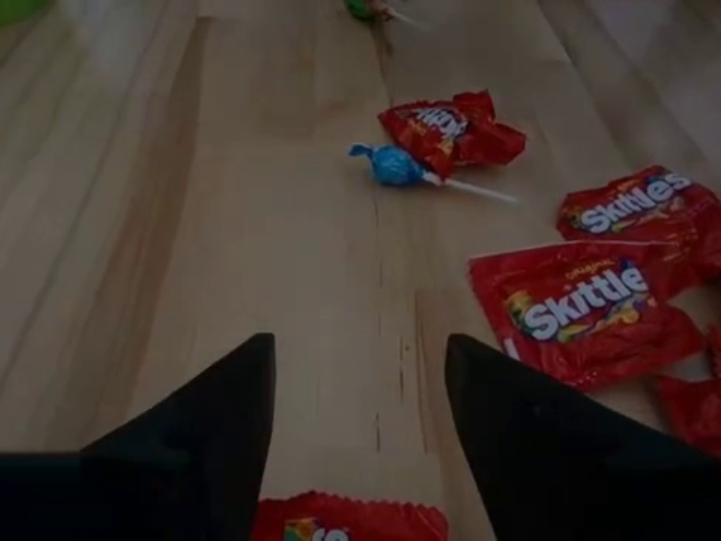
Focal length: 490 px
Direction to move the red packet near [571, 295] so it's aligned with the gripper (right/left, image frame)?
Answer:
Left.
in this photo, which way does the red packet have to slide to end up at the blue lollipop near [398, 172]: right or left?
Answer:
Left.
If someone slid the blue lollipop over to the red packet, would it travel up or down in the frame?
Answer:
Down.
Does a 10 cm forward stroke of the gripper leave the fingertips short of the blue lollipop? Answer yes or no.
Answer:
Yes.
